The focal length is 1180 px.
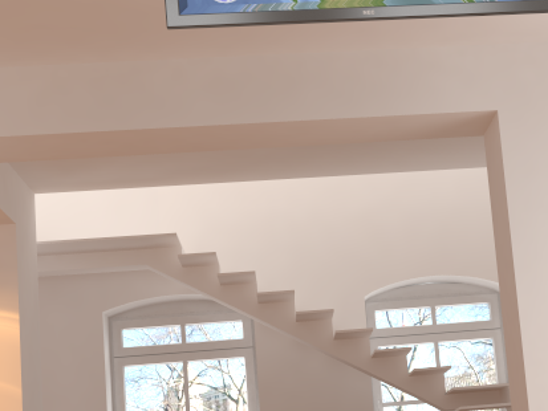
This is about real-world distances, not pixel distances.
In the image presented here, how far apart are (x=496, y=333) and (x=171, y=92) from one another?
16.6 ft

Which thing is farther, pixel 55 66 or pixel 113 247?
pixel 113 247

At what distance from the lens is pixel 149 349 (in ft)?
35.2

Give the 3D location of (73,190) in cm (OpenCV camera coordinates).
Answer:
(-154, -11, 944)

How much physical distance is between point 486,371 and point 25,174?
18.7 feet

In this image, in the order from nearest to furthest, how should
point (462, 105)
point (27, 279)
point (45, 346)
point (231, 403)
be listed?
point (462, 105)
point (27, 279)
point (45, 346)
point (231, 403)

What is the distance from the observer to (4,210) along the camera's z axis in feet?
27.5

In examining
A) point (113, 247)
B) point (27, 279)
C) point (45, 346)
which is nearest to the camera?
point (27, 279)

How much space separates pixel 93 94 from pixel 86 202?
402cm

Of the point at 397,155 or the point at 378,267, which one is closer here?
the point at 397,155

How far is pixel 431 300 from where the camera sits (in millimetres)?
10797

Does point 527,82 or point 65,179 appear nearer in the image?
point 527,82

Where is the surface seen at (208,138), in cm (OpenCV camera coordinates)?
(-37, -38, 698)

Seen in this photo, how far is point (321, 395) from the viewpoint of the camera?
405 inches

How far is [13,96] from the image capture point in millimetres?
6792

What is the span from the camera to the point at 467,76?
22.3 feet

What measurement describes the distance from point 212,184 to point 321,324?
5.89ft

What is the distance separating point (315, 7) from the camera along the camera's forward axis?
4.20 metres

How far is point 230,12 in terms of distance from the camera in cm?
419

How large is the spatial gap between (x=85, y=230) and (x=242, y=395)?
2.79 meters

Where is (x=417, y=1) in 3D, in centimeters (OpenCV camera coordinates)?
(51, -72, 420)

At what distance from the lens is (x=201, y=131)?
22.5 feet

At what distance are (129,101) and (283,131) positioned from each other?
2.89 feet
